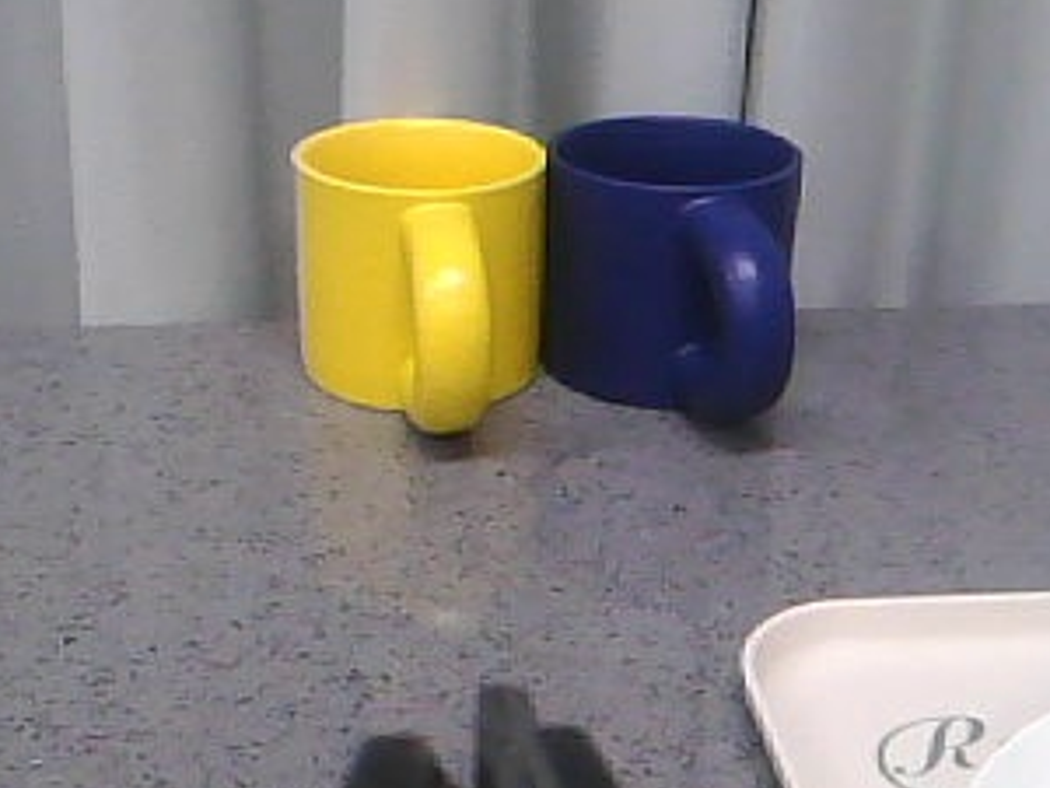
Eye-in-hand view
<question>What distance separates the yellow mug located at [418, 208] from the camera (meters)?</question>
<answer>0.564 m or so.</answer>
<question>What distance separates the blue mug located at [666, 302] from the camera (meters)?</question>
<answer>0.583 m or so.</answer>
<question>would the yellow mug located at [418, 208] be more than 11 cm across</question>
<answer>no</answer>
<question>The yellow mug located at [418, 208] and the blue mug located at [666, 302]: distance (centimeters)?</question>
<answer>It's about 9.1 cm.</answer>
